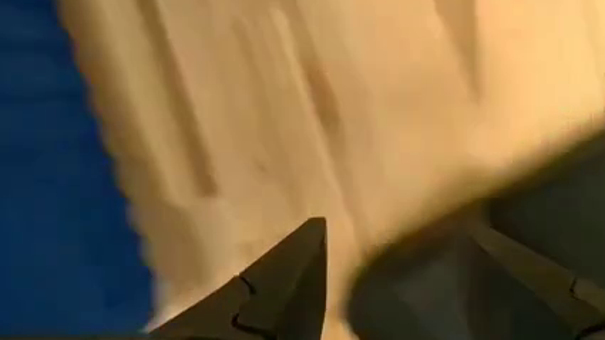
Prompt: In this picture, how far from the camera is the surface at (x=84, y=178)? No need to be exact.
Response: 29 cm, roughly.

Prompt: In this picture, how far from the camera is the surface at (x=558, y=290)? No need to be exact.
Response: 7 cm, roughly.

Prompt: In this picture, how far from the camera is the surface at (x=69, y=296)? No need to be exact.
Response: 26 cm, roughly.

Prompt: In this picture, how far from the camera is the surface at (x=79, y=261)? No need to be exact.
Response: 27 cm, roughly.

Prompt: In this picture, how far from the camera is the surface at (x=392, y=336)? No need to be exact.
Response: 31 cm, roughly.

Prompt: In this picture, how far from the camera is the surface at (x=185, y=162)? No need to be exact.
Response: 36 cm, roughly.

